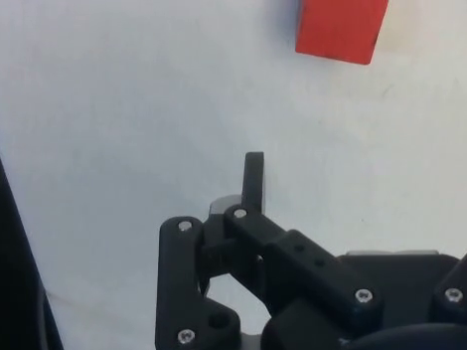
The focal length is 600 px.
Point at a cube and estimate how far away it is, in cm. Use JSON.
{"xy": [342, 29], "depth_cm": 37.2}
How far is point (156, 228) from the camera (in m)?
0.552
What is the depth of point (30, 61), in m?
0.443
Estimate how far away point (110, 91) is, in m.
0.459
